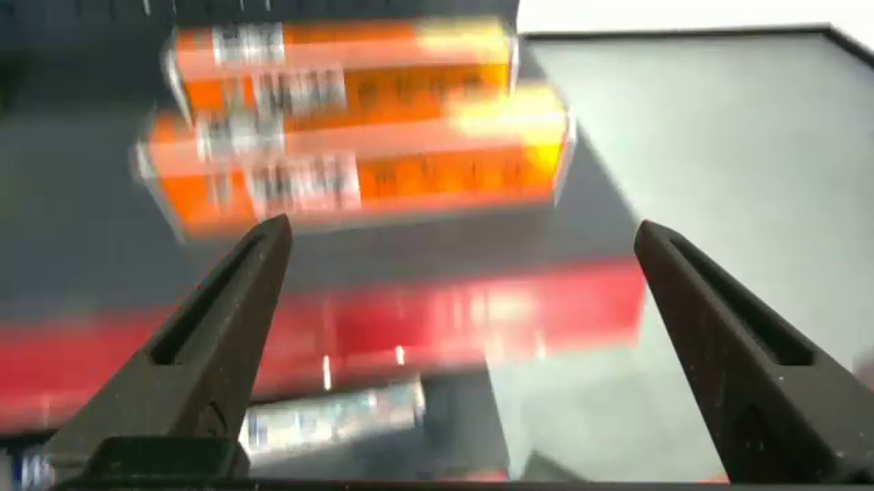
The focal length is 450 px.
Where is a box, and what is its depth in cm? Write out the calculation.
Position in the image: (384, 67)
Opposite edges: (166, 75), (515, 66)
Span in the image = √((515 - 166)² + (75 - 66)²) = 349 px
True span ≈ 19.2 cm
Distance from the camera = focal length × true span / span in the image = 450 × 19.2 / 349 = 24.8 cm
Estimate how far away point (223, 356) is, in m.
0.083
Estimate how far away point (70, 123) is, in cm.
29.3
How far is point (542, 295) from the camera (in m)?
0.220
